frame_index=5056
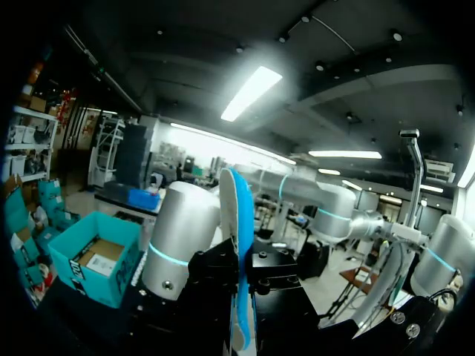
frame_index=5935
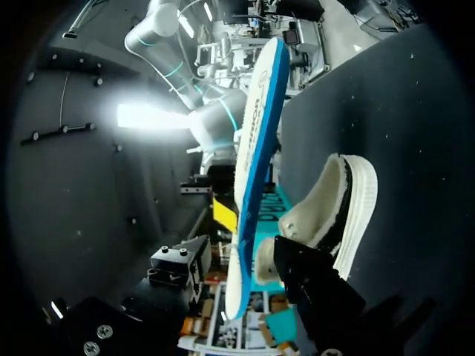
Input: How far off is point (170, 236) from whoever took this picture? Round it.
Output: Point (170, 236) has a depth from the camera of 3.7 m.
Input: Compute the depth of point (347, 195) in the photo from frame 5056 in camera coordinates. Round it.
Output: From where the picture was taken, point (347, 195) in the photo from frame 5056 is about 0.4 m away.
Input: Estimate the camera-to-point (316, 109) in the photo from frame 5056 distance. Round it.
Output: Along the camera's viewing axis, point (316, 109) in the photo from frame 5056 is 2.6 m out.
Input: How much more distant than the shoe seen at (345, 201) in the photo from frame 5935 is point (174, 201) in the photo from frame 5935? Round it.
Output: Along the optical axis, point (174, 201) in the photo from frame 5935 is offset behind the shoe seen at (345, 201) in the photo from frame 5935 by 4.2 m.
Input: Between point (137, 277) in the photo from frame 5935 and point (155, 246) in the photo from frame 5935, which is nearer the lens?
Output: Of the two, point (155, 246) in the photo from frame 5935 and point (137, 277) in the photo from frame 5935, the one nearest the camera is point (137, 277) in the photo from frame 5935.
